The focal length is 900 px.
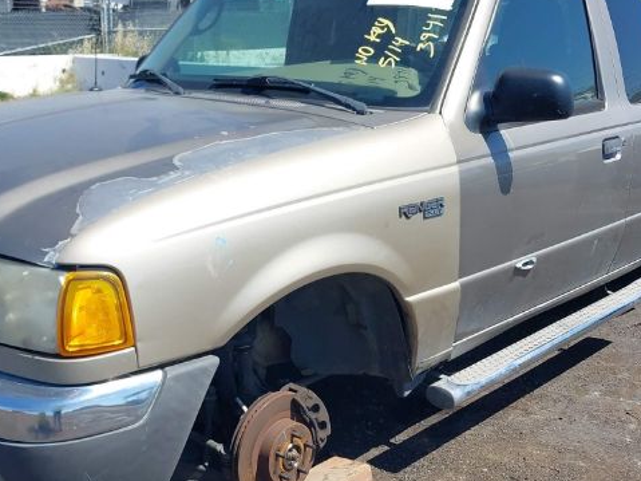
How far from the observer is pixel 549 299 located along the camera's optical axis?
405cm

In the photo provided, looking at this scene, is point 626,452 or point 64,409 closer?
point 64,409

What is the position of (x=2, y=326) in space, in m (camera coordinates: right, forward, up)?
(-0.84, 2.35, -0.23)

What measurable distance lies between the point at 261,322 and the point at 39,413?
0.97 metres

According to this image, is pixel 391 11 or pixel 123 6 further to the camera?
pixel 123 6

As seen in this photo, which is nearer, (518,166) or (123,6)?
(518,166)

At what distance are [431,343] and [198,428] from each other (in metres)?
0.94

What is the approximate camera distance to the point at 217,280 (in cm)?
252

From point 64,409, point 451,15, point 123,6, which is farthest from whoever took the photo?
point 123,6

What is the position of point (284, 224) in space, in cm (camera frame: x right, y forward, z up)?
(-11, 270, 5)

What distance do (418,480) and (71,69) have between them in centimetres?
1453

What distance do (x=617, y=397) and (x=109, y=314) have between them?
2.90 metres

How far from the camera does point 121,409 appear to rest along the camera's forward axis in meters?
2.35

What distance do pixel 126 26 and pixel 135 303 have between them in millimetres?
18249

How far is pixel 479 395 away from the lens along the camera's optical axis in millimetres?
4371

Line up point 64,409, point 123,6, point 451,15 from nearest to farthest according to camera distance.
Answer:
1. point 64,409
2. point 451,15
3. point 123,6

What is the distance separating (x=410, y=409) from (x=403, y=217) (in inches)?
54.9

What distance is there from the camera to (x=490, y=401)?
4315 mm

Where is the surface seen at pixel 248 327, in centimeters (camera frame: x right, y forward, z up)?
(-23, 290, -28)

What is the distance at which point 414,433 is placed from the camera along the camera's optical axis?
396 cm

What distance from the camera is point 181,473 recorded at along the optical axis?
285 cm

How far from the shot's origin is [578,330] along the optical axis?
13.3 ft

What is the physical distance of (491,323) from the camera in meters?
3.71
